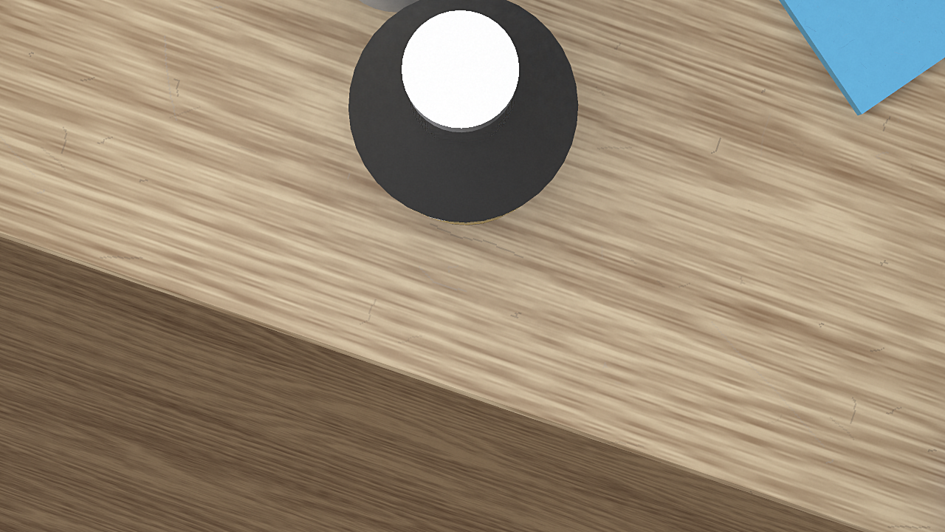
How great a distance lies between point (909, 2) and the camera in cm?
68.5

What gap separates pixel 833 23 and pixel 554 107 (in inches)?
9.62

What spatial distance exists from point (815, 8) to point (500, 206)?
250 mm

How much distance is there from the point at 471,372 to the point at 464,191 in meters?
0.222

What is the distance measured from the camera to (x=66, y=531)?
5.310ft

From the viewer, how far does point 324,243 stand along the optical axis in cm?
69.7

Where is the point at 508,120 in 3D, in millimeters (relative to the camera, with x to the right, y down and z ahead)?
(11, -43, 459)

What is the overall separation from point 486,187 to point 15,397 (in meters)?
1.238

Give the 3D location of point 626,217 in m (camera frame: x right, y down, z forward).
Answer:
(0.069, -0.022, 0.696)

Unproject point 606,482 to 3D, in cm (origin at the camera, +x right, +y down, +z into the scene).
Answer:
(14.0, 22.6, 161.7)

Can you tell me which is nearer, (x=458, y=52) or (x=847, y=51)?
(x=458, y=52)

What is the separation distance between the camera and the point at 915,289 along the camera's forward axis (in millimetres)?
697

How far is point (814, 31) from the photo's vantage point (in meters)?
0.686

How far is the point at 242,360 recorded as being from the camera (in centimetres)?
161.5

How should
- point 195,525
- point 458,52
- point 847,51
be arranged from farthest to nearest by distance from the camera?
point 195,525 > point 847,51 > point 458,52

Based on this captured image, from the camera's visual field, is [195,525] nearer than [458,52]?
No

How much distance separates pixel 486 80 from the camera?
0.395 metres

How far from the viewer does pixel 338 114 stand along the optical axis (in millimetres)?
696

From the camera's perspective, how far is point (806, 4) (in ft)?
2.249

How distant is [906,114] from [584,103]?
14.5cm

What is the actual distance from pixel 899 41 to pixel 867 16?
1.8 centimetres

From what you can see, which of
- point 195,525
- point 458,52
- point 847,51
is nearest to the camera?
point 458,52
